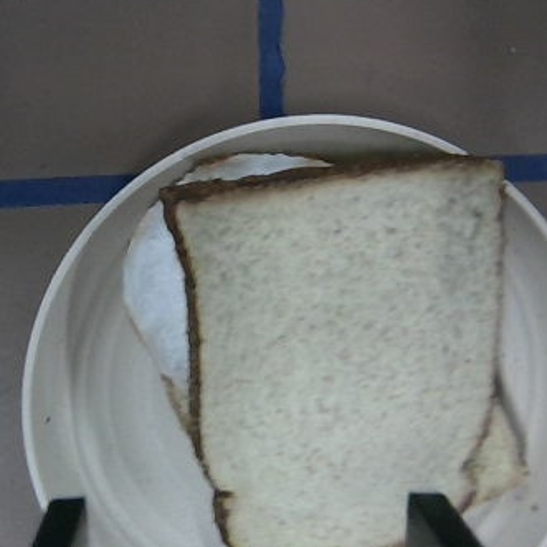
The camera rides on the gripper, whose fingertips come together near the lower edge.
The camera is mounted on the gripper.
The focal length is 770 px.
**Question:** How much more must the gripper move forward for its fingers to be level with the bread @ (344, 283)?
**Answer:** 82 millimetres

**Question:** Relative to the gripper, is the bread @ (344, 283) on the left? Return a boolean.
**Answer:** False

